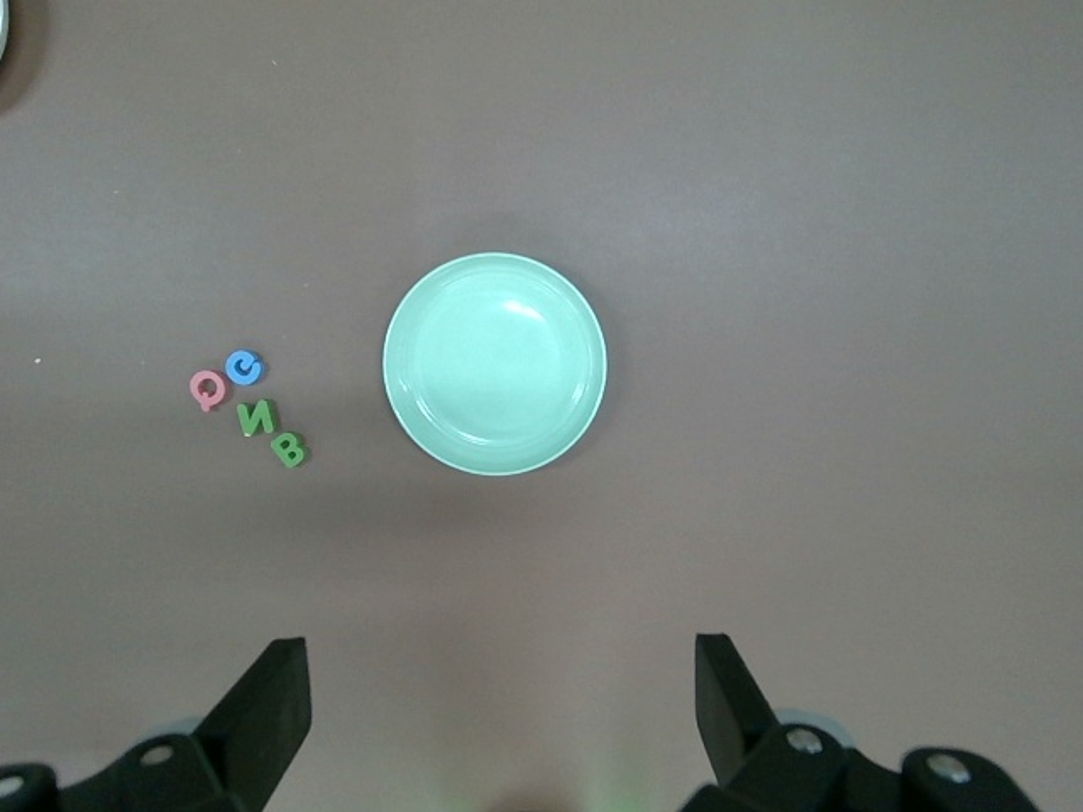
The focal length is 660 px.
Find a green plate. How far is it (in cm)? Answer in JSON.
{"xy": [494, 347], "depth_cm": 59.8}
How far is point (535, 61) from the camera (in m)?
0.564
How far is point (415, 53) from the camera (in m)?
0.564
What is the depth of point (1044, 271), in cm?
58.4
